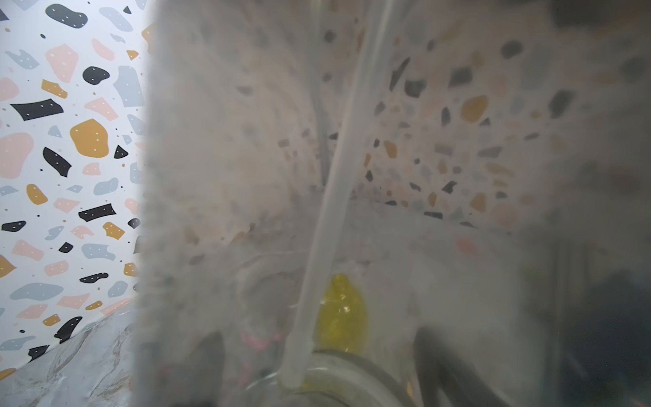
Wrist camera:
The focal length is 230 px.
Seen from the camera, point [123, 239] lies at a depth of 0.500 m.
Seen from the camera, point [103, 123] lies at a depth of 0.435 m.
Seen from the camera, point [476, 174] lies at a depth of 0.596 m.
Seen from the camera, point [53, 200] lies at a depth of 0.405 m.
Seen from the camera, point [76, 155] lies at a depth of 0.415 m.
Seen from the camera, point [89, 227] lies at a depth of 0.452 m.
